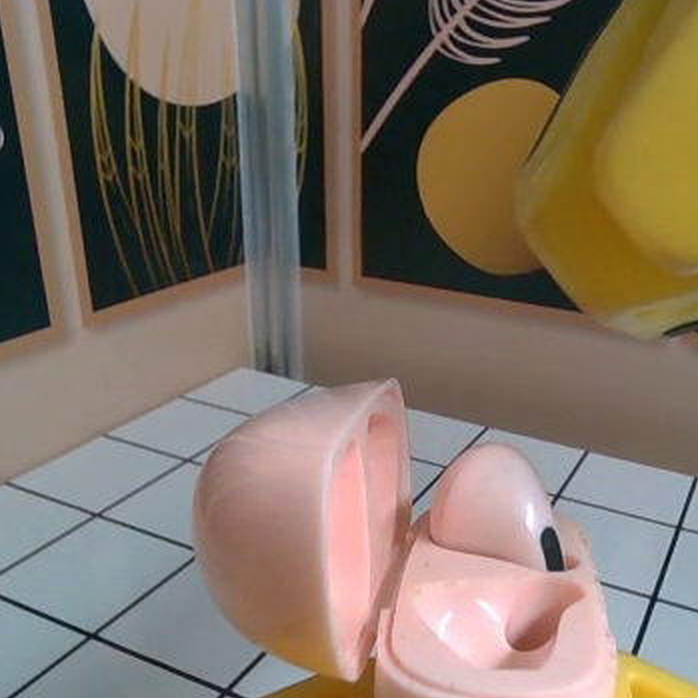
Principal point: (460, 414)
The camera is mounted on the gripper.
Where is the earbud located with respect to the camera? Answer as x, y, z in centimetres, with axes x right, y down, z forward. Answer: [0.3, 1.0, 8.4]
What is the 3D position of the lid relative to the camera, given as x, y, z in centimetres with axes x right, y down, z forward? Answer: [-1.3, 0.7, 6.4]
